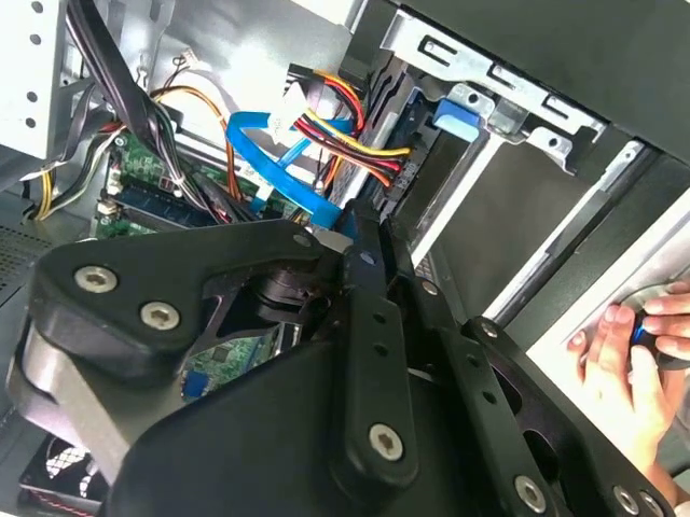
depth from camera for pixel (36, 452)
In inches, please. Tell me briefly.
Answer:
Pixel (36, 452) sits 13 in from the camera.
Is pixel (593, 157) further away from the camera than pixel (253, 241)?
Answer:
Yep
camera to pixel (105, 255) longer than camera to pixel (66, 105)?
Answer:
Nope
